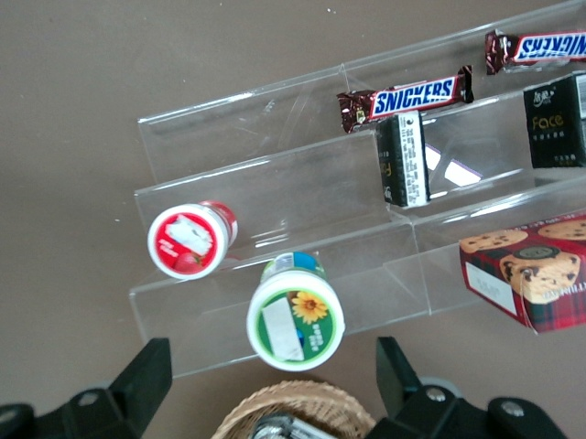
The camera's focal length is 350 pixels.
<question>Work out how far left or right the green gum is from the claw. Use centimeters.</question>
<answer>The lateral move that lines the hand up with the green gum is 0.9 centimeters to the right.</answer>
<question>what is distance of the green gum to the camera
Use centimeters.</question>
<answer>The camera sees the green gum at a depth of 19.5 centimeters.</answer>
